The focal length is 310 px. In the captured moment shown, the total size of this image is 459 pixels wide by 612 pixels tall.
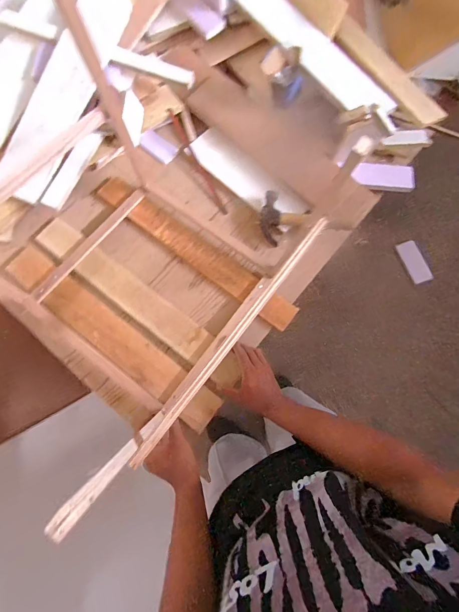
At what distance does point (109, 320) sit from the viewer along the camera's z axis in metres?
0.674

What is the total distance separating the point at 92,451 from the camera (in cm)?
104.4

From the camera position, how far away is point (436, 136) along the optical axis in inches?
32.06

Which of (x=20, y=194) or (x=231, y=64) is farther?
(x=231, y=64)

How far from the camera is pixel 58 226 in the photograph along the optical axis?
72.3 centimetres

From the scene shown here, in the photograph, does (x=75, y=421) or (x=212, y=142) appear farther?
(x=75, y=421)

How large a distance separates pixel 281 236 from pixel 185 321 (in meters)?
0.303

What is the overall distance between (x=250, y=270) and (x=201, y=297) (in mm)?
126

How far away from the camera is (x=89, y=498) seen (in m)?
0.243

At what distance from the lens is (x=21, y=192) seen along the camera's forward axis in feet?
2.113

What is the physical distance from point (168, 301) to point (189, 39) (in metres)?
0.714

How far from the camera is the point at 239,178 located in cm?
77.1

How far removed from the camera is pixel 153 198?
73.3 cm

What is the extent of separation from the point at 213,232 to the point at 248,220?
0.334ft

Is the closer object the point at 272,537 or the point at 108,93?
the point at 272,537

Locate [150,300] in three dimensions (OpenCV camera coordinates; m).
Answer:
(-0.178, -0.013, 0.695)

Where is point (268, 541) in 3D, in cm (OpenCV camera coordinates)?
(4.6, 28.0, 36.8)

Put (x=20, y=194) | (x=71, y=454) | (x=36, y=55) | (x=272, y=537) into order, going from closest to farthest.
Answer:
(x=272, y=537) < (x=20, y=194) < (x=36, y=55) < (x=71, y=454)

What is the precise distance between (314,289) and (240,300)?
16.3 centimetres

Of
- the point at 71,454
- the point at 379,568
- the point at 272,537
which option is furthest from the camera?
the point at 71,454

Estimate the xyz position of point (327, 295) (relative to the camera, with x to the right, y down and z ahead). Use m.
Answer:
(0.204, -0.022, 0.641)

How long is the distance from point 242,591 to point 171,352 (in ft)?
1.398

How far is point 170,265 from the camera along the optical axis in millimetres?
723
